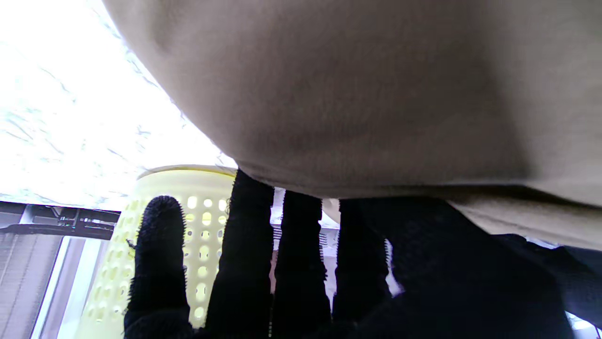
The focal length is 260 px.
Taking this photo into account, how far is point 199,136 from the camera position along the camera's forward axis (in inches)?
9.45

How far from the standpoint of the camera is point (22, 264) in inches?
15.04

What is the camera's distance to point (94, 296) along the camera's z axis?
0.245 meters

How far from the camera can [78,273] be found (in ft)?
1.383

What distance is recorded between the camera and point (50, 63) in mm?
157

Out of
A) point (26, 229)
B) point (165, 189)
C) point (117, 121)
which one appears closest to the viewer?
point (117, 121)

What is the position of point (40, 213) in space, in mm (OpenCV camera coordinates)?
(-410, 64, 409)

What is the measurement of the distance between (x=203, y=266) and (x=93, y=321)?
0.342 feet

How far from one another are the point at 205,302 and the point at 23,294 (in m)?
0.355

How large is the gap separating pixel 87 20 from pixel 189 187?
0.178 m

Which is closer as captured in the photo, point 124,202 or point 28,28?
point 28,28

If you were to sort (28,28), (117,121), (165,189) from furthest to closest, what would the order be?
(165,189), (117,121), (28,28)

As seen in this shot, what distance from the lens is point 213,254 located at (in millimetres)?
257

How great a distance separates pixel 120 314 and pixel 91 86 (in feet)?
0.618

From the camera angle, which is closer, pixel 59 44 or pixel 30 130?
pixel 59 44

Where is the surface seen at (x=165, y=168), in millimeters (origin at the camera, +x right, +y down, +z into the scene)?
(-148, -5, 298)

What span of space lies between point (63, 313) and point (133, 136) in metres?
0.363

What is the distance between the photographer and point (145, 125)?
220mm

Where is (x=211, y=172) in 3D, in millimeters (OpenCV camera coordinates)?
(-97, -1, 303)

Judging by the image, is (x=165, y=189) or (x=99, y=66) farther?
(x=165, y=189)

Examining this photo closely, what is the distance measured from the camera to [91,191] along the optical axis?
35.5 cm

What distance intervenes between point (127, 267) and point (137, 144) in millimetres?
118

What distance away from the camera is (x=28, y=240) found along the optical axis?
0.395 meters
